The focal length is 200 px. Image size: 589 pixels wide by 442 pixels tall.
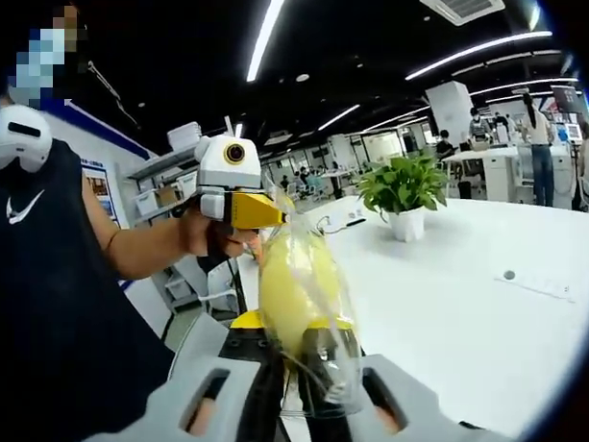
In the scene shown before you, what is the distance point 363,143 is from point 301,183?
2.275 metres

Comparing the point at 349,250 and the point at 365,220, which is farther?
the point at 365,220

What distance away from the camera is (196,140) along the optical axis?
203.9 centimetres

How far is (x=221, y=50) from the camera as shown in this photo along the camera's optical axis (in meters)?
1.609

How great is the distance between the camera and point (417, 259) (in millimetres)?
559

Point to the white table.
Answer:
(483, 308)

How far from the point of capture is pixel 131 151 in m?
2.120

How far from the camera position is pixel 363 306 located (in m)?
0.472

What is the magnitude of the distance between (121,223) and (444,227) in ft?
8.725

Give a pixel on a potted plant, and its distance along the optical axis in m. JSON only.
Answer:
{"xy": [404, 195], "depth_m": 0.585}

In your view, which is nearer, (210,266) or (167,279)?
(210,266)

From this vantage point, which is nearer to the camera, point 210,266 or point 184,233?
point 184,233

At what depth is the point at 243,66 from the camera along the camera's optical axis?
2115 millimetres

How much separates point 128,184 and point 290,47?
2803 mm

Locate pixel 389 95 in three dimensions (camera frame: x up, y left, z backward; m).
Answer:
(3.327, -2.545, -4.198)

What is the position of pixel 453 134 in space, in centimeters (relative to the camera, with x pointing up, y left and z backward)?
(228.5, -421.8, -376.6)

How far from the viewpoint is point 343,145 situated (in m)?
5.699

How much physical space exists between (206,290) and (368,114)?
6113mm

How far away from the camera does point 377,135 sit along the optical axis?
5.313 m
